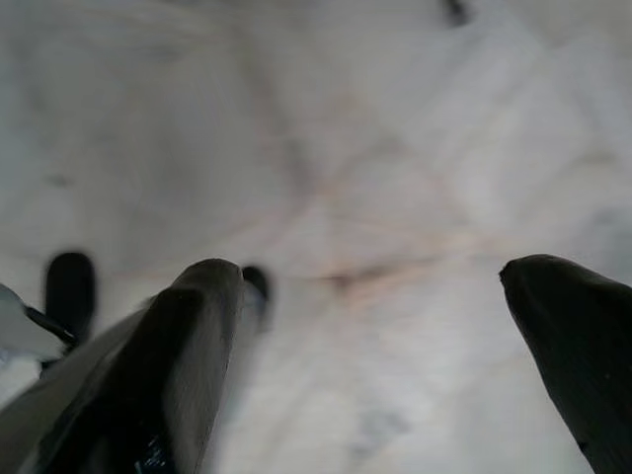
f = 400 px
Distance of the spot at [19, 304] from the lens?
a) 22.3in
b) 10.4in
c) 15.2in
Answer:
c
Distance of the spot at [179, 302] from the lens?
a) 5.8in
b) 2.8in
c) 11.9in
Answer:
b
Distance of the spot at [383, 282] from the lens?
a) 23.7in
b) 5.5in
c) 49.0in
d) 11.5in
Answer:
a
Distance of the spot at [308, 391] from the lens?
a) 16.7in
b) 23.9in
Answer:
b
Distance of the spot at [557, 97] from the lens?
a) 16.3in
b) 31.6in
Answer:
b
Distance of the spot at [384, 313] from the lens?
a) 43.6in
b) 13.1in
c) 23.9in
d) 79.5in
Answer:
c
